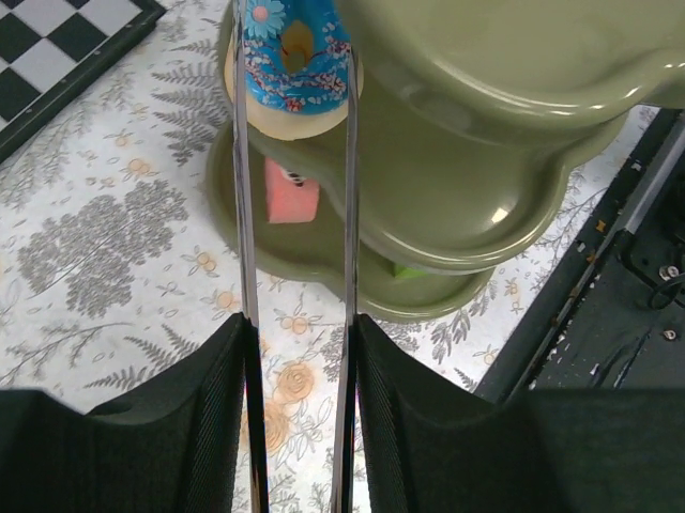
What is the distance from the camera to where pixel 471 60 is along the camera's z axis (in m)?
0.14

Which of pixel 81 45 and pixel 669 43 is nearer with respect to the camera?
pixel 669 43

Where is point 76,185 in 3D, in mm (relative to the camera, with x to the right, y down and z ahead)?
(-210, -56, 347)

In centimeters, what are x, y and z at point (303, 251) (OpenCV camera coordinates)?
(-3.1, -0.4, 36.1)

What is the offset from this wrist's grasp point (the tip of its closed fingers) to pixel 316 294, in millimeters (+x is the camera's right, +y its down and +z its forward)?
(-9, 10, 216)

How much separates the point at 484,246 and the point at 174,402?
0.682 feet

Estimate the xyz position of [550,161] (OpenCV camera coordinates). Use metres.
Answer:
(0.118, -0.054, 0.269)

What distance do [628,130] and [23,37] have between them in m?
0.55

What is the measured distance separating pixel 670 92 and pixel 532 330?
272mm

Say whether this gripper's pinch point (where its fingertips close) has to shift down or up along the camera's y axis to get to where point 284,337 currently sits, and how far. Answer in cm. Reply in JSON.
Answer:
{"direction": "down", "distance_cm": 4.2}

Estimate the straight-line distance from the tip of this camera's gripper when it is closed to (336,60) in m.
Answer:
0.10

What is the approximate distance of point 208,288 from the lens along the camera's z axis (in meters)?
0.35

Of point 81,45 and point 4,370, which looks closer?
point 4,370

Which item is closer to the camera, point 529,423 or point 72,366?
point 529,423

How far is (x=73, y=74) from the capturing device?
0.35m

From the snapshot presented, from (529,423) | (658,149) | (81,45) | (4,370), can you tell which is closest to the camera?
(529,423)

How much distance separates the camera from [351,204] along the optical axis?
0.774 feet

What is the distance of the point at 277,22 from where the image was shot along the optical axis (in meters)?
0.17

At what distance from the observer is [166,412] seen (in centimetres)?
6.7

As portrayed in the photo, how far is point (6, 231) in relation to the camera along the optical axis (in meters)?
0.33

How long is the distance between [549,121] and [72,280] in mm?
330

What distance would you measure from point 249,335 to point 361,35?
93 mm

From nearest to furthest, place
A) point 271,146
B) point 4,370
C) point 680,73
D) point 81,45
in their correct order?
1. point 680,73
2. point 271,146
3. point 4,370
4. point 81,45

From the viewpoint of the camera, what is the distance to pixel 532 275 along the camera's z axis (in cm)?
40.6

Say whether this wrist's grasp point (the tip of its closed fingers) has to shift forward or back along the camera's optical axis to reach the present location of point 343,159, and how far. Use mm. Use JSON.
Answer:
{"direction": "forward", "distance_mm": 93}

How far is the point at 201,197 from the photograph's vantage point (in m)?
0.36

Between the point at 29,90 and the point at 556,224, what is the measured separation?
451 mm
